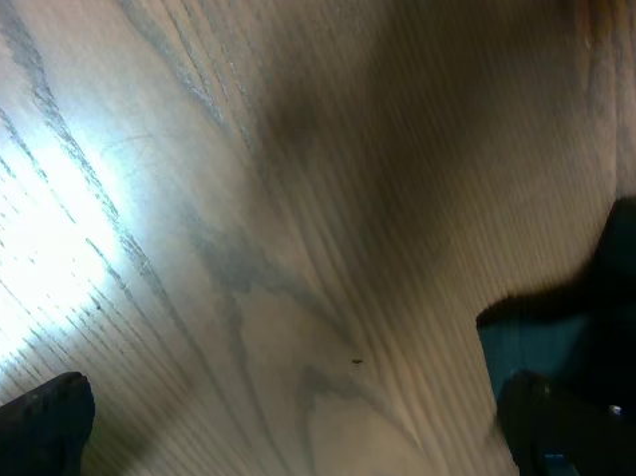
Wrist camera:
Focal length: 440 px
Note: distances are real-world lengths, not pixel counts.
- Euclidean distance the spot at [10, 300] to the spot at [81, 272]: 0.038 m
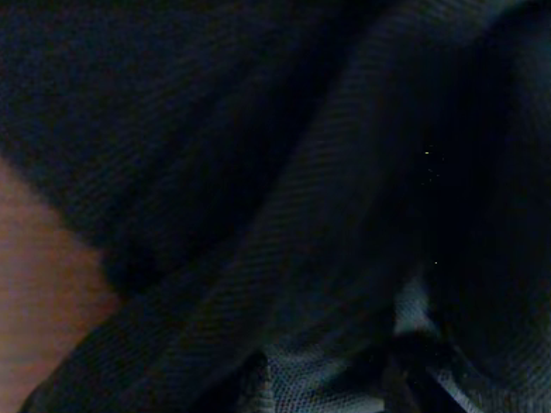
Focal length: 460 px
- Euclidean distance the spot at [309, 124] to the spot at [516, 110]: 0.038 m
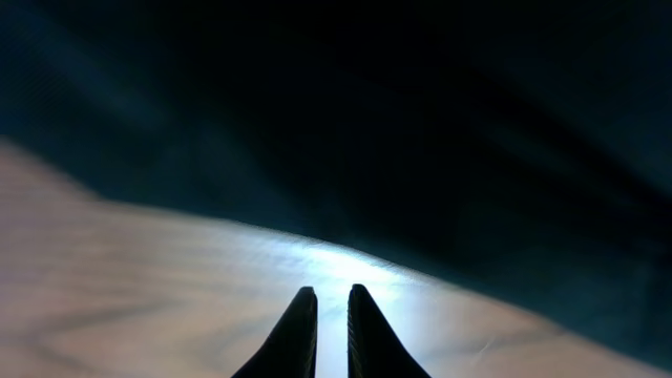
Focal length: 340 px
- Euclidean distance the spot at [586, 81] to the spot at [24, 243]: 0.205 m
